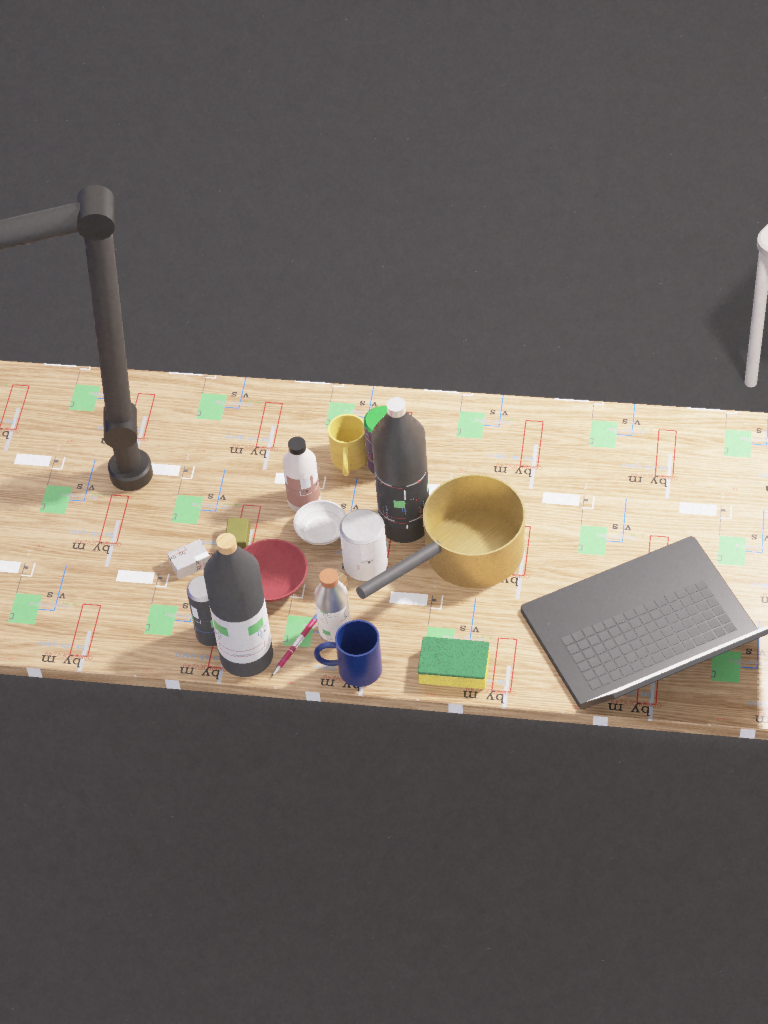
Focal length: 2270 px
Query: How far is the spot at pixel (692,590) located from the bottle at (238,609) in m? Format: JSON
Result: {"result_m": 0.76}
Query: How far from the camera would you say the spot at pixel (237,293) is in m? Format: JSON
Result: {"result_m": 5.44}
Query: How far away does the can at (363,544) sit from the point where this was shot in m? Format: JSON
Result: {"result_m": 3.72}
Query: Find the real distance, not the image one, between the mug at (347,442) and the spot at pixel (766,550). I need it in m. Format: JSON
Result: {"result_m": 0.73}
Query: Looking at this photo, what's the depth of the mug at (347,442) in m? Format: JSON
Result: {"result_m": 3.89}
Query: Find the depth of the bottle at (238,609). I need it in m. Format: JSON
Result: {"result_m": 3.55}
